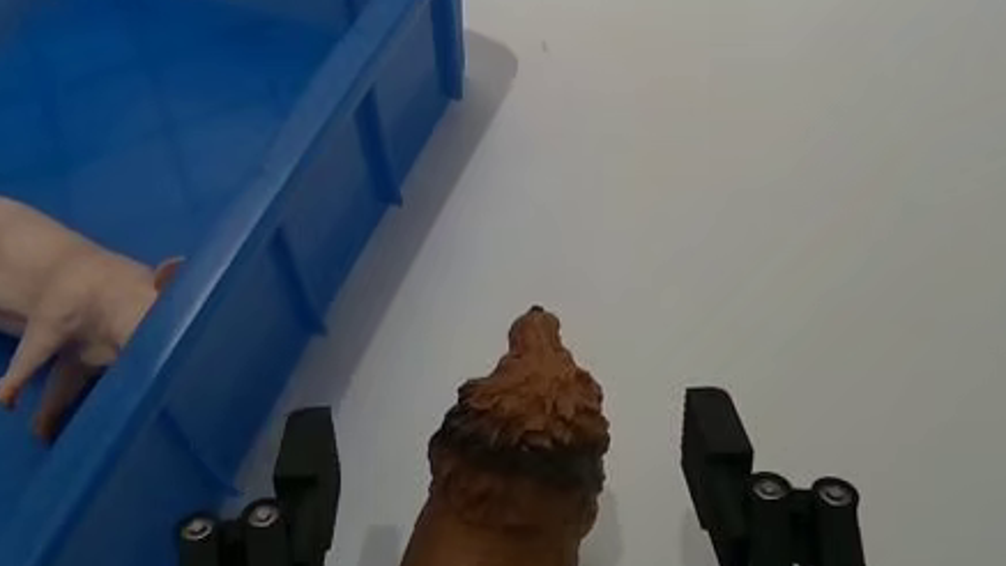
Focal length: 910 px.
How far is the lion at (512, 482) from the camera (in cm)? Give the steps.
Real size ≈ 3.1 cm
Endpoints: (429, 463), (597, 503)
Size in the image = √((597 - 429)² + (503 - 463)²) = 173 px
Depth = focal length × real size / size in the image = 910 × 3.1 / 173 = 16.3 cm
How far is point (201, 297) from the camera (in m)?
0.17
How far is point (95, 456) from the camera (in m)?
0.15
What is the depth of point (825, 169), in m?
0.28
